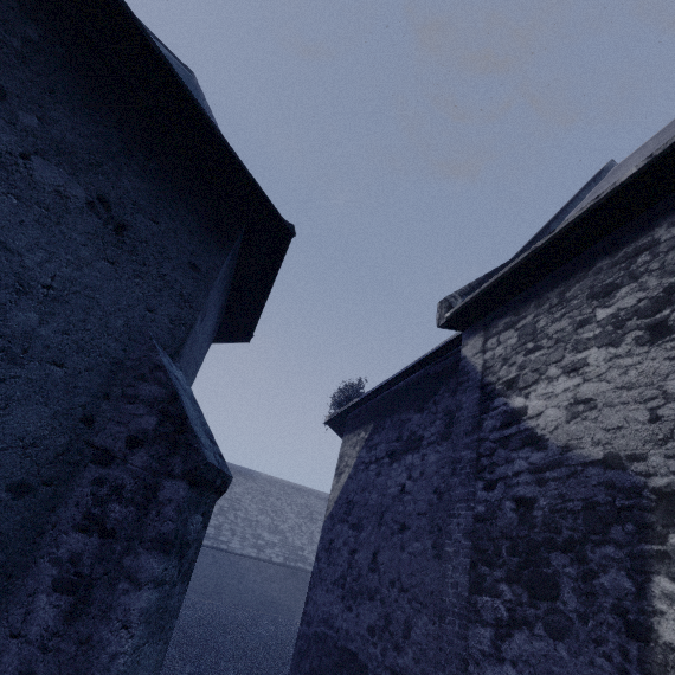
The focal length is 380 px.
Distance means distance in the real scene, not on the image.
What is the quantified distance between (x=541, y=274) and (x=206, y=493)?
421cm

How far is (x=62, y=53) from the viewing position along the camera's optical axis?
3.53 m

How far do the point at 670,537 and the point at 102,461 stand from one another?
4.22 metres

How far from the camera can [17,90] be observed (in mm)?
3210

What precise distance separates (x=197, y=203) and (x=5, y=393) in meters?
2.82

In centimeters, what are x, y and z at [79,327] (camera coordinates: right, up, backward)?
(-230, 8, -342)

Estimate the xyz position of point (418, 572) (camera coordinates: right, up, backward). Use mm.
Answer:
(1183, -3434, -5388)

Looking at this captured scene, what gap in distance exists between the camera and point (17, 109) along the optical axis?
3.19m

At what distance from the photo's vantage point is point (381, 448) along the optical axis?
8025 millimetres

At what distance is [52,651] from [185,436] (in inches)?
64.7

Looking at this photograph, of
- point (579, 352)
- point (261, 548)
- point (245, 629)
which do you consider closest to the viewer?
point (579, 352)

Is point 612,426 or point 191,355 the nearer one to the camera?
point 612,426

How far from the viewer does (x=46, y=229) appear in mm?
3284

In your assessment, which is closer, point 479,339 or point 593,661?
point 593,661

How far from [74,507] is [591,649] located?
13.0ft

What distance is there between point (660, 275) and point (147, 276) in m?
4.70

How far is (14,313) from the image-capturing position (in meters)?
3.03

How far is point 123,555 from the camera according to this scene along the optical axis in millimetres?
2882

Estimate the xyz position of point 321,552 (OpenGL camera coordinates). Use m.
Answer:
(-0.38, -5.11, -8.81)

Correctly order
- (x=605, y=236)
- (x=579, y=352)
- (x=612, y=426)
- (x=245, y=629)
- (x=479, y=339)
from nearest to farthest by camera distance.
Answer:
(x=612, y=426)
(x=579, y=352)
(x=605, y=236)
(x=479, y=339)
(x=245, y=629)

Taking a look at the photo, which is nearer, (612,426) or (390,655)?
(612,426)

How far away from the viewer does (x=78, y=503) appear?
3.09 m

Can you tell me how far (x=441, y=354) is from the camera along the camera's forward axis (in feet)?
22.5
